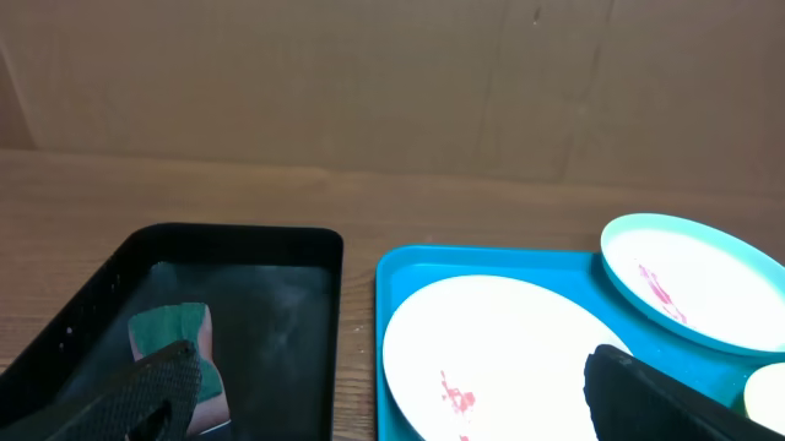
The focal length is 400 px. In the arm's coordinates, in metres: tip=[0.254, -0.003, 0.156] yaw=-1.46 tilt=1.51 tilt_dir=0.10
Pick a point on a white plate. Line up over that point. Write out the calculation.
White plate: pixel (503, 357)
Going straight down, the gripper lands: below the image
Offset right in the image ≈ 0.101 m
Offset up in the image ≈ 0.149 m
Image right, in the arm's axes = (cos(yaw), sin(yaw)) = (cos(-1.46), sin(-1.46)) = (0.111, -0.994)
Image up, in the arm's axes = (-sin(yaw), cos(yaw)) = (0.994, 0.111)
Move = offset right × image right + offset up × image up = 0.101 × (0.111, -0.994) + 0.149 × (0.994, 0.111) = (0.159, -0.084) m
New position = tip + move = (0.254, -0.003) + (0.159, -0.084) = (0.413, -0.087) m
Length of the move = √(0.159² + (-0.084)²) = 0.180 m
Lined up before the move (within 0.02 m)? 0.180 ≥ 0.02, so no
